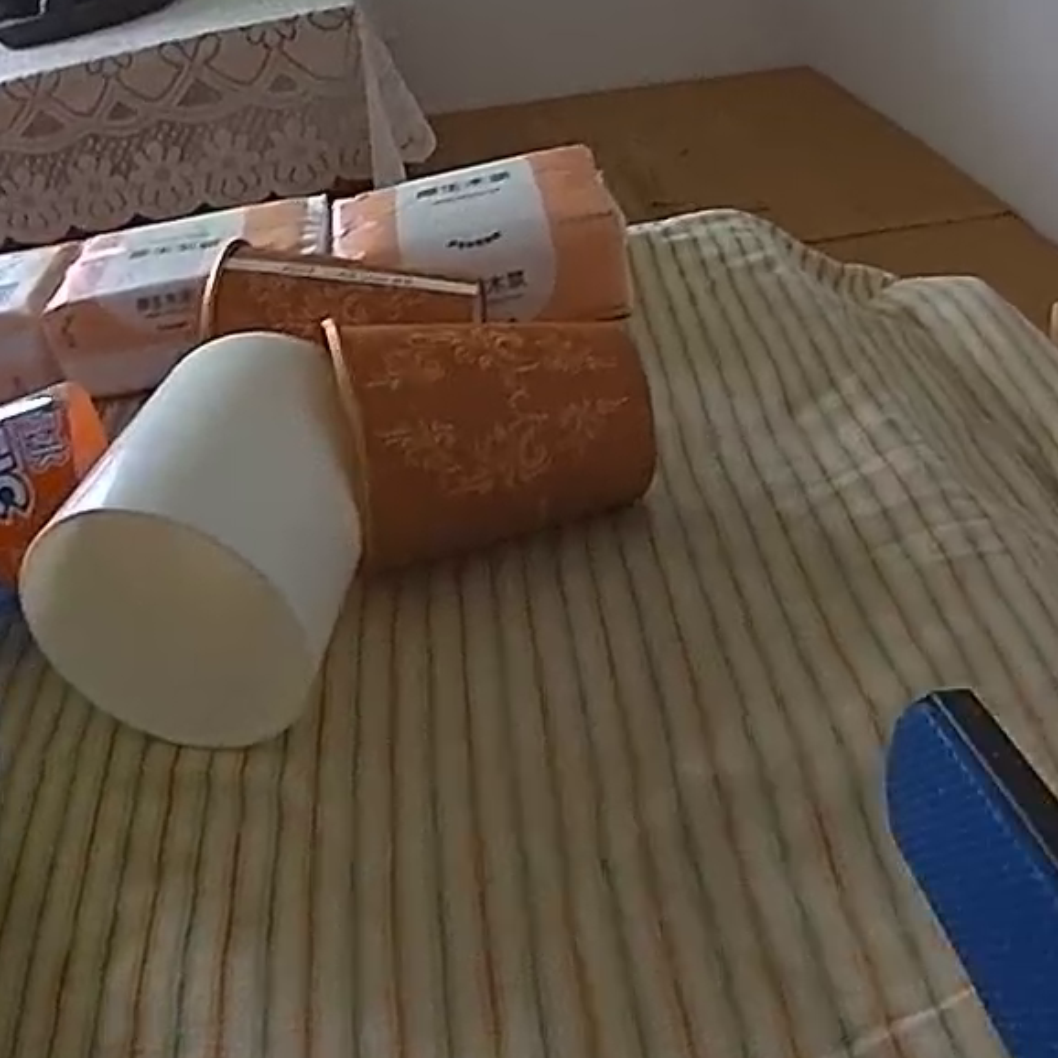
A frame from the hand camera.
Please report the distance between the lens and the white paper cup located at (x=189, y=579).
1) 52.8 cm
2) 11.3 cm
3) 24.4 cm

3

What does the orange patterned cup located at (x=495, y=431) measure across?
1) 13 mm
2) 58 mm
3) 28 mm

2

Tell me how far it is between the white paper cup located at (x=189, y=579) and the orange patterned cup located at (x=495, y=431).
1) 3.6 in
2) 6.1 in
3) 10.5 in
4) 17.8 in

1

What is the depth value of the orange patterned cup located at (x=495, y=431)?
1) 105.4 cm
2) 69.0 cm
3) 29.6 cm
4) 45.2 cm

3

